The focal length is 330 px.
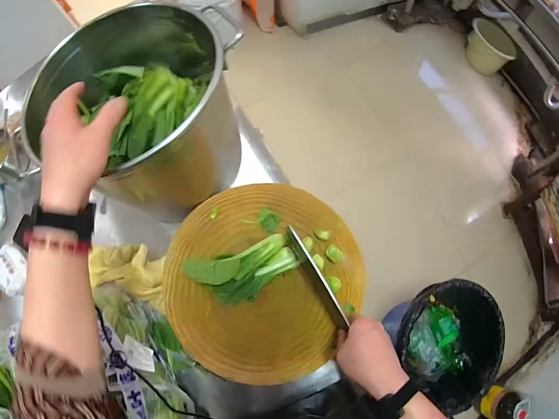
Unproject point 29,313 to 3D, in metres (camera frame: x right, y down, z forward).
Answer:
(-0.221, 0.089, 0.221)

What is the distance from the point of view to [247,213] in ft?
1.86

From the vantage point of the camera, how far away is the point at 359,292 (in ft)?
1.78

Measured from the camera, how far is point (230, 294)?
51.1cm

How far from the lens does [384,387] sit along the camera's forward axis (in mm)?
354

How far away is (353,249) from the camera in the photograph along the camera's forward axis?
0.55 metres

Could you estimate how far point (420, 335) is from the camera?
1.07 metres

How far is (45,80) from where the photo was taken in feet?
1.32

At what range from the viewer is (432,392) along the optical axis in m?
0.88

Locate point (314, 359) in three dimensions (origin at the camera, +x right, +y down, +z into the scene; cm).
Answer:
(6.7, 24.5, 51.0)

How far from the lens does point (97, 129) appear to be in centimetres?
27.2

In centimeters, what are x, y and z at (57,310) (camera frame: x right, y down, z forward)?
(-19.7, 8.8, 23.5)
